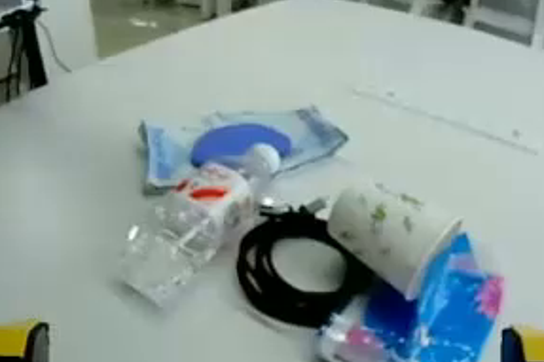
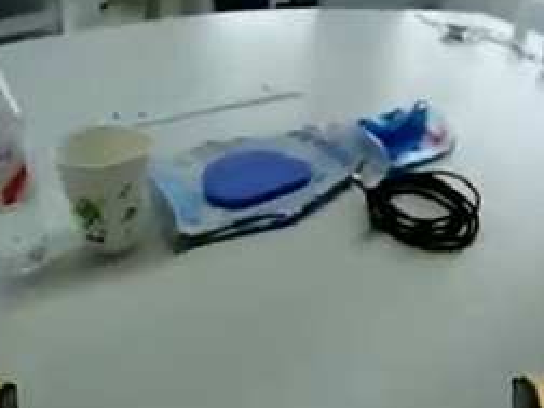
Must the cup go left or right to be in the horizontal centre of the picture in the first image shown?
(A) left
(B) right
A
